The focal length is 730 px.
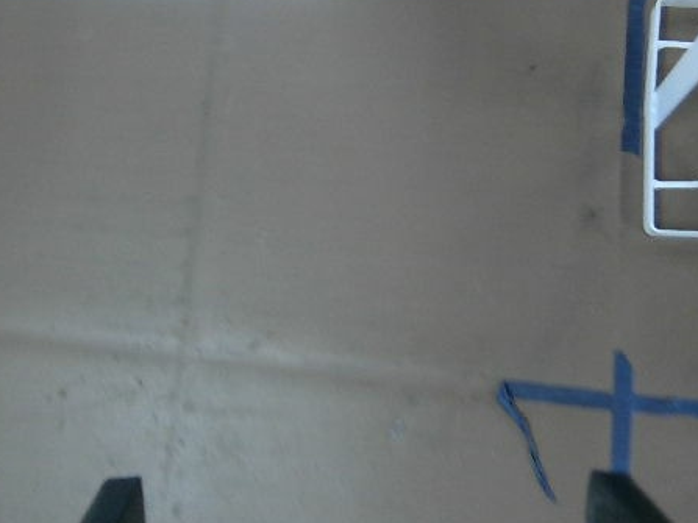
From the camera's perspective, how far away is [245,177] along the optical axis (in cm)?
44.8

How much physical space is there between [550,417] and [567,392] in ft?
0.054

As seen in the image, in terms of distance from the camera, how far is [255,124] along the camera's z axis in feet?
1.476

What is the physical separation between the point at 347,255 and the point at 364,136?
0.239 ft

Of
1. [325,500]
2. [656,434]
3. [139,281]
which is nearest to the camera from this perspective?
[656,434]

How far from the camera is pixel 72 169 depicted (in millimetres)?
468

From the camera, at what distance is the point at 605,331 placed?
15.99 inches

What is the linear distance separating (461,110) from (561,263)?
105mm

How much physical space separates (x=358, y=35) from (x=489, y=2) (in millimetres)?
80

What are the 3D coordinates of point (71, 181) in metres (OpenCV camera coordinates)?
(-0.183, -0.052, 0.468)

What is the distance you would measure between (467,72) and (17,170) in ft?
0.986

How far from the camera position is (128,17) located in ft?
1.546

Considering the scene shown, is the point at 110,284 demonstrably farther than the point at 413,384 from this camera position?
Yes

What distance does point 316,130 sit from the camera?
1.454 feet

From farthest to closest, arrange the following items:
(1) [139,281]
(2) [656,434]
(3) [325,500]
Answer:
(1) [139,281], (3) [325,500], (2) [656,434]

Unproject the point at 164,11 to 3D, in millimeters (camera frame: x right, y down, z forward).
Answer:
(-121, -165, 467)

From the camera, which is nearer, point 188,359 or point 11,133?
point 188,359

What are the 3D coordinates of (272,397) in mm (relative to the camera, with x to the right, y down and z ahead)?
(-46, 81, 433)

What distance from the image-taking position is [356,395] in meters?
0.425

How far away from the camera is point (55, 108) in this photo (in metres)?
0.474

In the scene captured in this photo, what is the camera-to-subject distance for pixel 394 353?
42.4cm

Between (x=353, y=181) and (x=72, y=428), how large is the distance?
0.234 m

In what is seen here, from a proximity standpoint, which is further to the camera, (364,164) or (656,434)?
(364,164)
